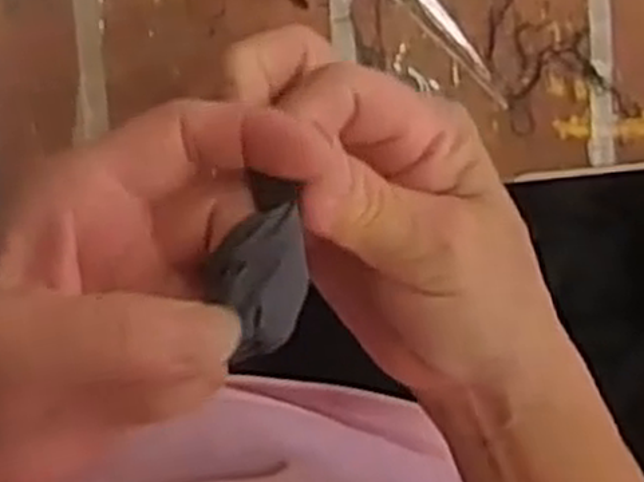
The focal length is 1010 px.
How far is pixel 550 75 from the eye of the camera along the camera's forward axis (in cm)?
42.0

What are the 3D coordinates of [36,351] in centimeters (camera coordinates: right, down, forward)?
(-6.2, 2.4, 21.8)

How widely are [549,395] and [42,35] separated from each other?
0.705 ft

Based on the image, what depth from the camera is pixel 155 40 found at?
0.372 m

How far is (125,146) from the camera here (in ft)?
0.804

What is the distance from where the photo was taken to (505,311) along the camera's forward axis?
29.3cm

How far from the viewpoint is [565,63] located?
16.56 inches

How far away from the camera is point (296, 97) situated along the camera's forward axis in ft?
0.865

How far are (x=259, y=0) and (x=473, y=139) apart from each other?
132 mm

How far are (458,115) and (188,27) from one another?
133 millimetres

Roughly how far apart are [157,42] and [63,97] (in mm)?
41

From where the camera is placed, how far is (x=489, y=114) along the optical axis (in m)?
0.413

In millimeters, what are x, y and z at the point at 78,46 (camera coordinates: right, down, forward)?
(-91, -73, 367)

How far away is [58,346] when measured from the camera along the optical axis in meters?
0.219

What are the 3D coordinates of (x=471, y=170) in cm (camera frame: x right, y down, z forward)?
(4.0, -2.0, 28.6)

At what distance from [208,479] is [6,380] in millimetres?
152

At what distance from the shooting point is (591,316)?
930 millimetres
